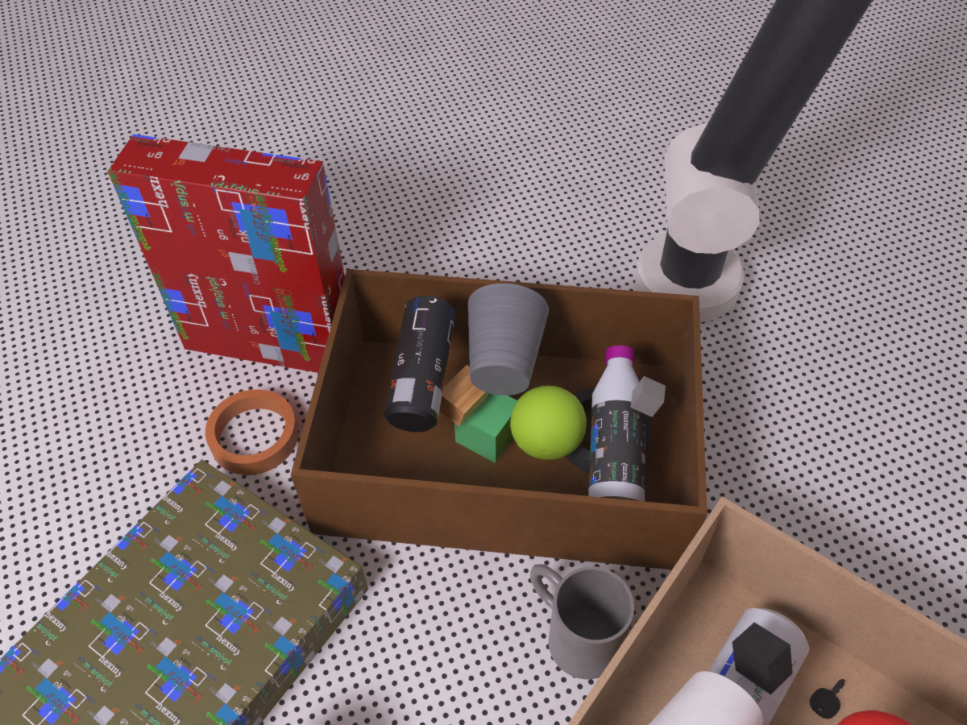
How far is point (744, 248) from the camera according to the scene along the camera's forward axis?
3.889 feet

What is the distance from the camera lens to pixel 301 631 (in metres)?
0.829

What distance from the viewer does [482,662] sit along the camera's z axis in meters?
0.865

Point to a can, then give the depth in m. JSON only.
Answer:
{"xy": [420, 364], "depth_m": 0.906}

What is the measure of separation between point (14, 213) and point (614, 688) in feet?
3.234

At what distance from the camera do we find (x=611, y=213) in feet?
4.027

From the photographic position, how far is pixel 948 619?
0.886 meters

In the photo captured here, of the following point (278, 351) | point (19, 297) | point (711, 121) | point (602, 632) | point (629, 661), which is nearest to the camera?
point (629, 661)

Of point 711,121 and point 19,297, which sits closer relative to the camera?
point 711,121

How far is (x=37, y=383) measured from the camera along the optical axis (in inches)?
41.99

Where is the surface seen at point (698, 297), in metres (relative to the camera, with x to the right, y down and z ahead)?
(0.227, -0.069, 0.977)

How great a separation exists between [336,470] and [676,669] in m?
0.400

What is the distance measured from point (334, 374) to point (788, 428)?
49.9cm

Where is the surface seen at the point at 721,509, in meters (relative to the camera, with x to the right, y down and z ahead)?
(0.213, 0.132, 0.825)

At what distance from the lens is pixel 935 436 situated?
3.317 ft

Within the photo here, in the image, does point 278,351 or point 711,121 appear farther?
point 278,351

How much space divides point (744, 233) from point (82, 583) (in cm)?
75.4

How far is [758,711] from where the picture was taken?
72.0cm
